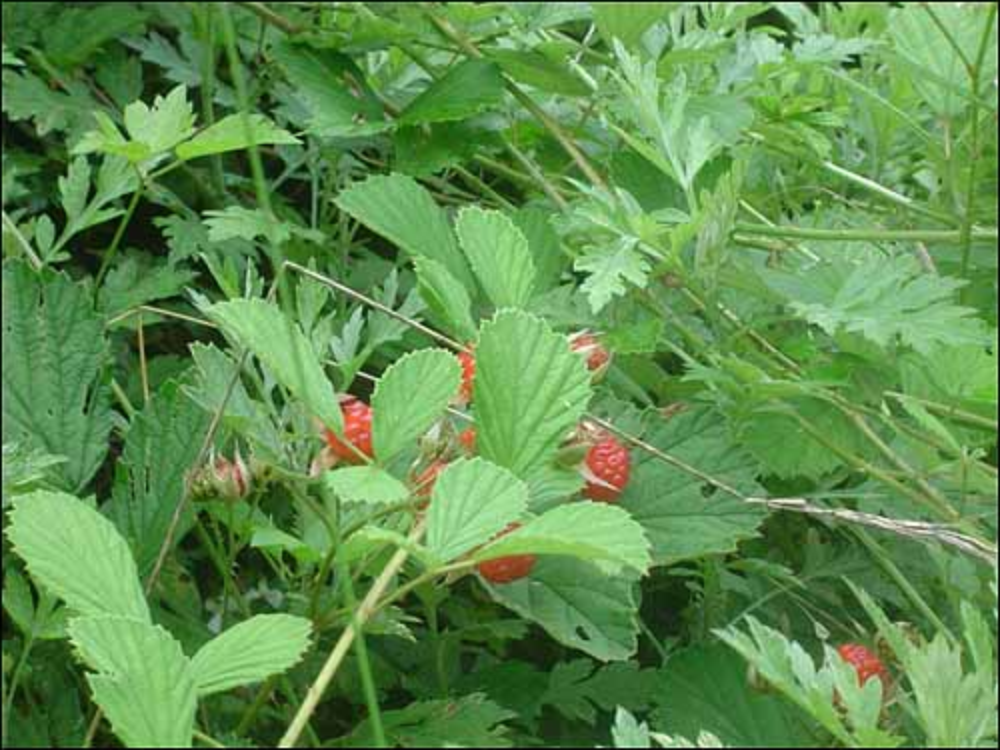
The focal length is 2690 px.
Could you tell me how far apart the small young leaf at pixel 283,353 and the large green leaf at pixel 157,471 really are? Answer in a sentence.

My estimate is 74 millimetres.

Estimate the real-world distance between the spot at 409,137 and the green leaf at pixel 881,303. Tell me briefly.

191 millimetres or so.

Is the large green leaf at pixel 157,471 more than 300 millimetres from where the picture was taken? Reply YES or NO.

YES

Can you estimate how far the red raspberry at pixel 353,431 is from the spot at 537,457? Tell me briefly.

Around 53 millimetres.

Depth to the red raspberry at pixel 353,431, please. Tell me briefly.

Approximately 601 millimetres.

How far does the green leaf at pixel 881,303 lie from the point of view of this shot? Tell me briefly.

Looks like 649 millimetres.

